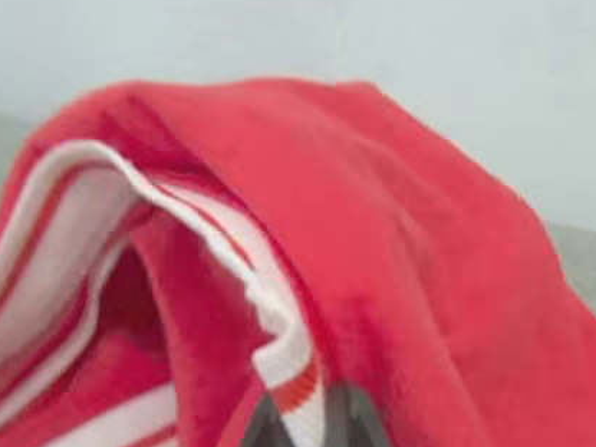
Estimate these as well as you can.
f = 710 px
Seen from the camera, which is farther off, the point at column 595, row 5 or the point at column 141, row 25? point at column 141, row 25
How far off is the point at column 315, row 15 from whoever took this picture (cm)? 54.4
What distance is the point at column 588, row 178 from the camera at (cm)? 53.4
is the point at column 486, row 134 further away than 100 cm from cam No
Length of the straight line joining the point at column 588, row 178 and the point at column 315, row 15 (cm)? 23.1
